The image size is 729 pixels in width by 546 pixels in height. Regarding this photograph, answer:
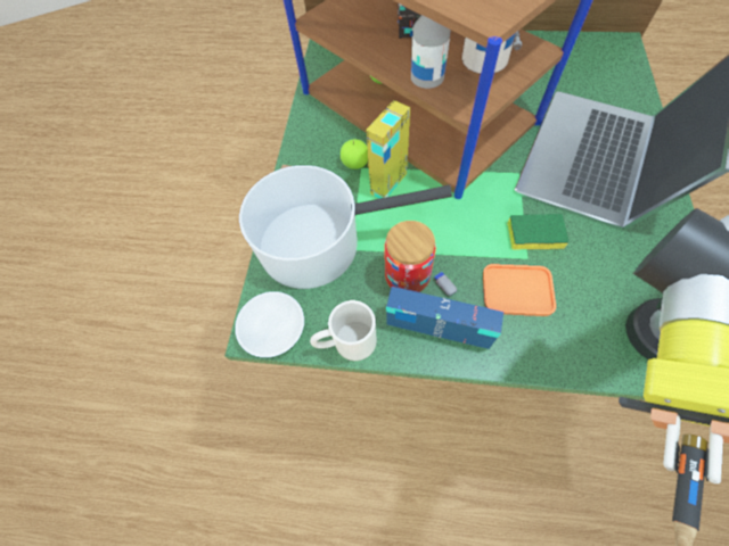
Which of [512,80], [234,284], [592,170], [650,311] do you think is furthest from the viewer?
[234,284]

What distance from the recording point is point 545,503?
137.1cm

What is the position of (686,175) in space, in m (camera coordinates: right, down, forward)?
(0.534, -0.162, 0.687)

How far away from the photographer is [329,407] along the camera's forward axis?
1.548 m

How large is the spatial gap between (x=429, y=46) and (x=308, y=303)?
487 millimetres

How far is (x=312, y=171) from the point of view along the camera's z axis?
0.769 metres

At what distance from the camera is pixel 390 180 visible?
2.712 ft

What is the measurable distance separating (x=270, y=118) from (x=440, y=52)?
176.4cm

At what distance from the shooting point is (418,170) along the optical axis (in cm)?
89.4

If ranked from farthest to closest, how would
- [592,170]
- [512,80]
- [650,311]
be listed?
[592,170]
[512,80]
[650,311]

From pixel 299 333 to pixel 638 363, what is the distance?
0.565 metres

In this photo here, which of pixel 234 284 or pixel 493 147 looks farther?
pixel 234 284

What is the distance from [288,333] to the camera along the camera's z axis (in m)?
0.734

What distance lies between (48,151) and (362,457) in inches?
90.16

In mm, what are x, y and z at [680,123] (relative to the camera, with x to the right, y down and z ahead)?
(602, -285, 788)

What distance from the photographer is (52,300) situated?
5.970ft

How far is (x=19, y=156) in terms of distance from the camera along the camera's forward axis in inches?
88.13

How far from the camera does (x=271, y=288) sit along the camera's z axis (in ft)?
2.564

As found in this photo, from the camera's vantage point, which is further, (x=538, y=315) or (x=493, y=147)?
(x=493, y=147)

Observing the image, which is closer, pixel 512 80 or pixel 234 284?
pixel 512 80

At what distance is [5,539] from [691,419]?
1.994 meters

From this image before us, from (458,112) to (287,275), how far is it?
415 mm

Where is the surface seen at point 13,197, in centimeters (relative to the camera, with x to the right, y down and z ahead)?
(-179.0, -38.6, 210.7)
